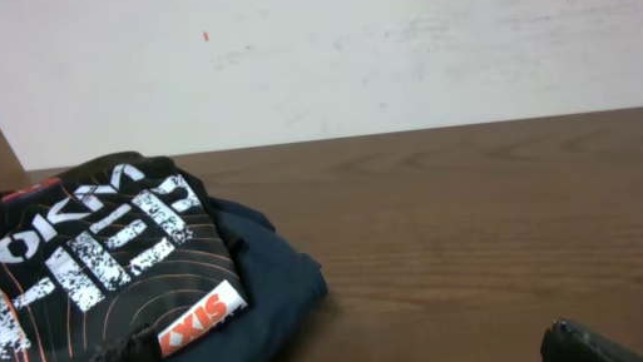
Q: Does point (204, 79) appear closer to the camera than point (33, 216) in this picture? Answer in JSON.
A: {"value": false}
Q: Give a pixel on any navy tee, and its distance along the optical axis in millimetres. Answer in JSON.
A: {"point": [272, 283], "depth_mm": 254}
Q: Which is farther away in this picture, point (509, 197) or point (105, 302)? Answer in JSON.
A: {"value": "point (509, 197)"}
